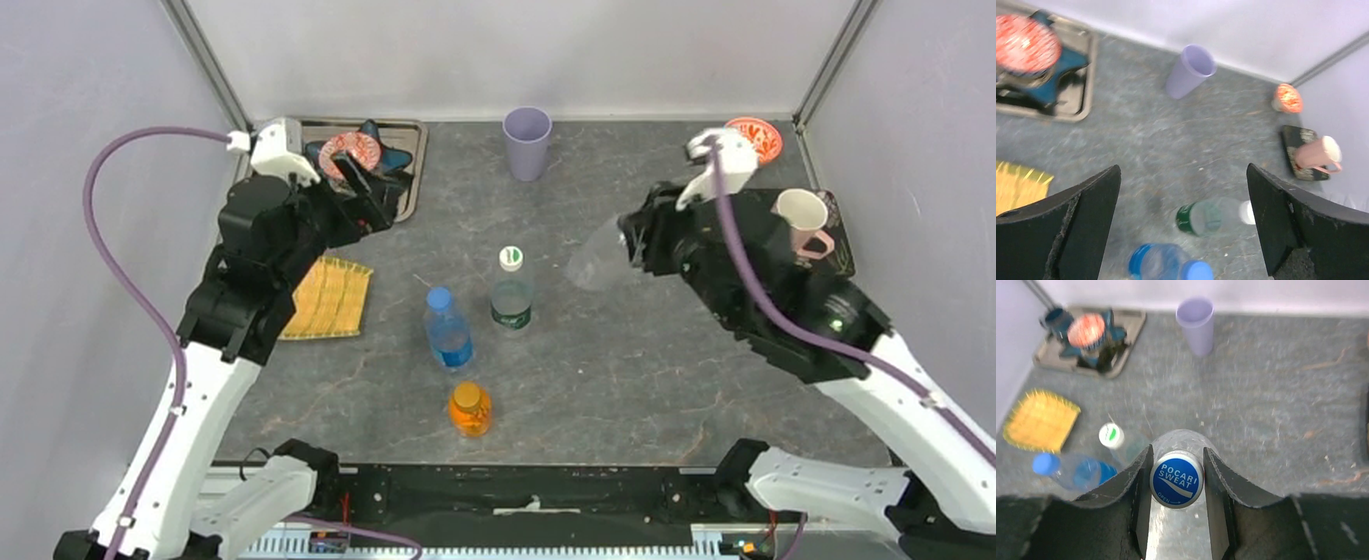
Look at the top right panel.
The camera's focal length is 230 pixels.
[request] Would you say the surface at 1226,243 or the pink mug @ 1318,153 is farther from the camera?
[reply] the pink mug @ 1318,153
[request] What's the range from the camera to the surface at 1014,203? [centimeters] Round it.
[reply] roughly 35 cm
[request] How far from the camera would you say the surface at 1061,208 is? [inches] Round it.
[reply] roughly 3 in
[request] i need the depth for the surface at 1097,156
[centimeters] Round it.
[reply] roughly 46 cm
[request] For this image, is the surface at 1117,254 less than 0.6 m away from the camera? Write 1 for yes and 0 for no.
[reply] 1
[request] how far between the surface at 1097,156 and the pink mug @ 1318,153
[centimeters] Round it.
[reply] roughly 62 cm
